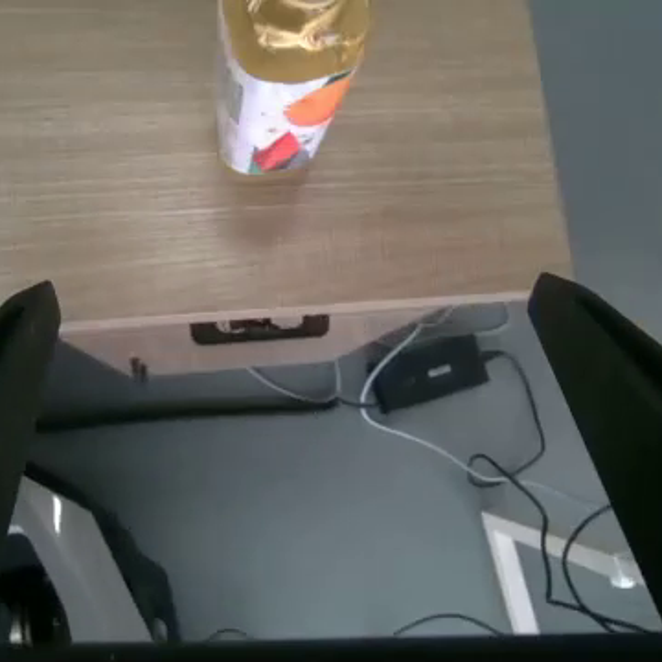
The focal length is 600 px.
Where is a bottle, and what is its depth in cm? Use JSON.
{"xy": [293, 39], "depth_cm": 24.5}
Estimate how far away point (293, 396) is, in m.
1.122
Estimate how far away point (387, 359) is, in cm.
112.9
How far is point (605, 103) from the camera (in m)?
1.271
